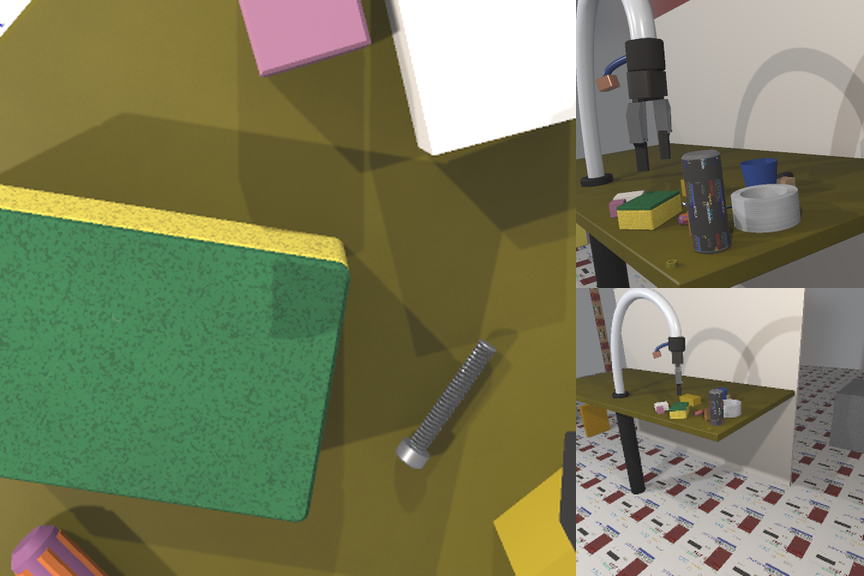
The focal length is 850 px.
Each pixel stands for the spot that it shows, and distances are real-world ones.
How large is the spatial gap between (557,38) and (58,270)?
0.430ft

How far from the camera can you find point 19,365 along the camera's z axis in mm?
210

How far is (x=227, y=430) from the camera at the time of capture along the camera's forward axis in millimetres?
213

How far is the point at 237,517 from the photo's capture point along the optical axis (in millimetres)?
263

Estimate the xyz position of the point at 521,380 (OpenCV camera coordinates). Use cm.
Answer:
(6.9, 2.7, 25.1)

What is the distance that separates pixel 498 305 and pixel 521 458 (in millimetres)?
49

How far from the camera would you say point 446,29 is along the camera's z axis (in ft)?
0.658

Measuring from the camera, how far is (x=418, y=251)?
0.243m

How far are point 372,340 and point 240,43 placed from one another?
92 mm

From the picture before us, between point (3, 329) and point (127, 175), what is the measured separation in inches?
2.27

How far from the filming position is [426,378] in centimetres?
25.1

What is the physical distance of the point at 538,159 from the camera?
0.236m

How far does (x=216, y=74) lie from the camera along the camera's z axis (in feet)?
0.763

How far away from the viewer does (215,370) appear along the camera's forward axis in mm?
209

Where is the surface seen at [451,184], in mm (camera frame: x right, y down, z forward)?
(46, -29, 238)

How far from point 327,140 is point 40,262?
0.085 m

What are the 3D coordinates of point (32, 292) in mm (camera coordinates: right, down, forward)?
(-62, 1, 206)
